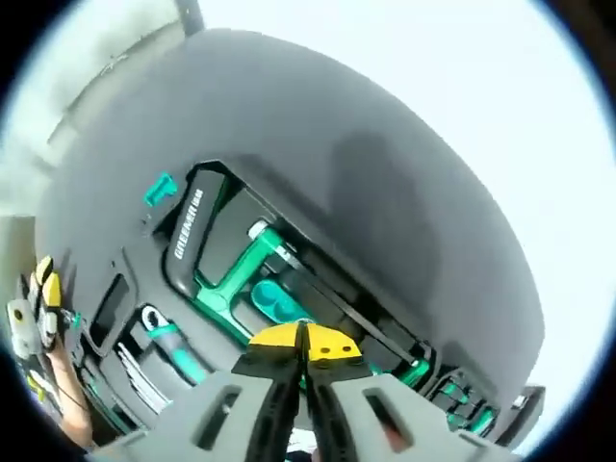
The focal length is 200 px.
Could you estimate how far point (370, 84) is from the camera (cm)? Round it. 23cm
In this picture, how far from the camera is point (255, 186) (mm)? 138mm
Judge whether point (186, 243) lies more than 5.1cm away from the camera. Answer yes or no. yes
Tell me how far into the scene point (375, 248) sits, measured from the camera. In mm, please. 167mm
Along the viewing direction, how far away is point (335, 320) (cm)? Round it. 13cm
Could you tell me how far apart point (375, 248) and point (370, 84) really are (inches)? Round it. 9in
